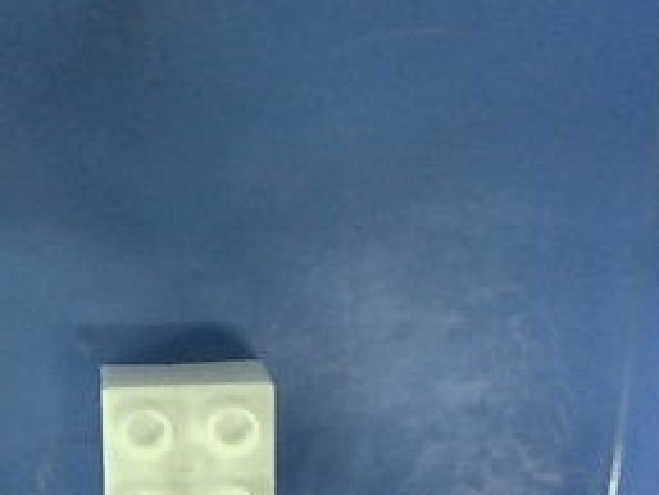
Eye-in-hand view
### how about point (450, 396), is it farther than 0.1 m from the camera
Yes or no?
Yes.

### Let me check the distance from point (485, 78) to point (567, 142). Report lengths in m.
0.021

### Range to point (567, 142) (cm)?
24.9

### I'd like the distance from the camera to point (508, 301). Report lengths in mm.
252

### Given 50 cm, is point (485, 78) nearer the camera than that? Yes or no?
Yes.

